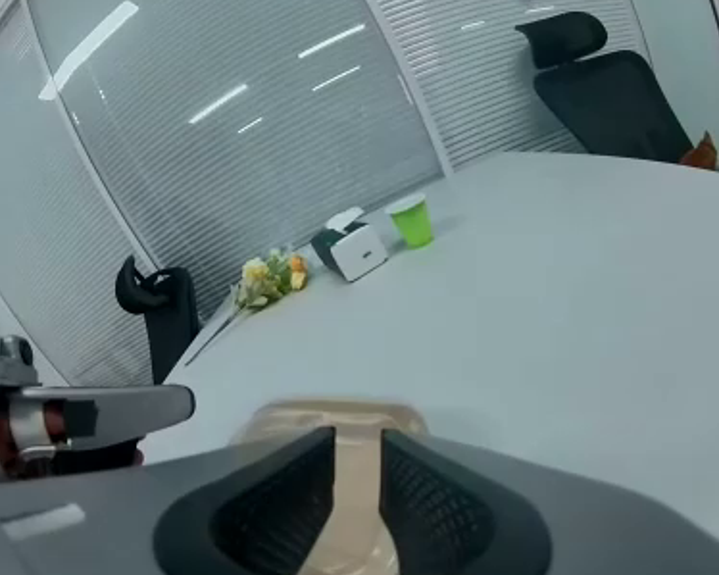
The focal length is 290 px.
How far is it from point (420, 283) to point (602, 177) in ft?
1.192

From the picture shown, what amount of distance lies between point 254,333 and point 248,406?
0.643 ft

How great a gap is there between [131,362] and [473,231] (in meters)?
1.463

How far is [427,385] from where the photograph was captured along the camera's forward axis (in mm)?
229

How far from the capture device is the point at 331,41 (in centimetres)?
70.9

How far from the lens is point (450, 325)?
0.279 m

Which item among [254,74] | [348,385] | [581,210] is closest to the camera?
[348,385]

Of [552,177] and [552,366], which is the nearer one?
[552,366]

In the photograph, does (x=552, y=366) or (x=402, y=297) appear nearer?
(x=552, y=366)

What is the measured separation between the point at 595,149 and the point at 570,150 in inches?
13.23

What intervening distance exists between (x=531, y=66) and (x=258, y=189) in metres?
0.991

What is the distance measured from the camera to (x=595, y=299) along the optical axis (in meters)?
0.209

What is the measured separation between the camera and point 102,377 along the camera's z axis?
1.145m

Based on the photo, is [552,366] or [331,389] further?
[331,389]

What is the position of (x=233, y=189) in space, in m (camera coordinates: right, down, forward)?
(-0.405, -0.317, 0.868)

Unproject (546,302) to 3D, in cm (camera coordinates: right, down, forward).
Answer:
(17.0, 1.4, 23.6)

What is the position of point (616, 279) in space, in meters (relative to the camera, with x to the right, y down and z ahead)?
(0.230, -0.008, 0.211)

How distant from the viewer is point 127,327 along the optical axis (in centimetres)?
104.5

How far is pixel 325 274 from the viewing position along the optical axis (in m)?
0.589

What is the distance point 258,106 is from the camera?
775 mm

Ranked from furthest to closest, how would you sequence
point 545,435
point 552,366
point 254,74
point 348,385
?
point 254,74, point 348,385, point 552,366, point 545,435

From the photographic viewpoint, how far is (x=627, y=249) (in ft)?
0.755

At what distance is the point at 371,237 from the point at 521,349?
1.041 ft
